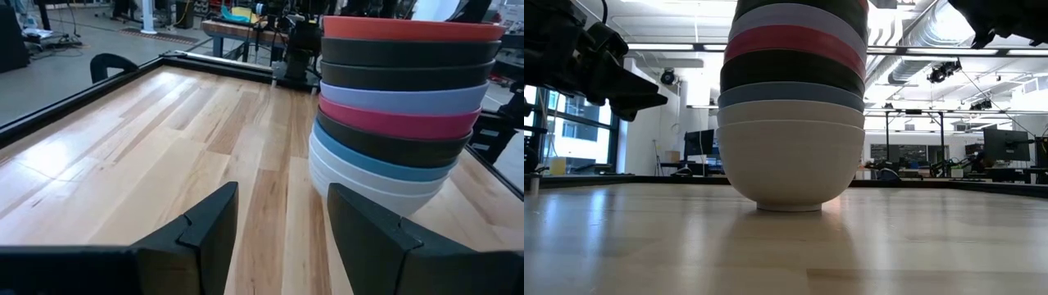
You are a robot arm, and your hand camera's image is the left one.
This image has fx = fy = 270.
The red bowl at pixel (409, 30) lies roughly 16cm from the fingertips.
